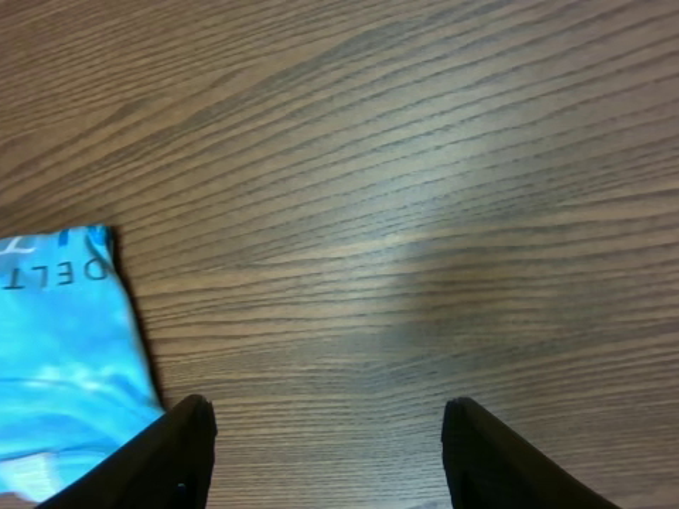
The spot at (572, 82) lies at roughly 0.245 metres from the camera.
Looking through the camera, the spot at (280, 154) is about 0.280 metres away.
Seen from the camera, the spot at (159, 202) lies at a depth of 0.299 metres.
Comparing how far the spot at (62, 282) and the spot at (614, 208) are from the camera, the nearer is the spot at (614, 208).
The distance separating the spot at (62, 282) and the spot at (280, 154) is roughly 0.170 metres.
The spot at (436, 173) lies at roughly 0.263 metres from the camera.
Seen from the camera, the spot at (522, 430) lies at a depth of 0.266 metres.
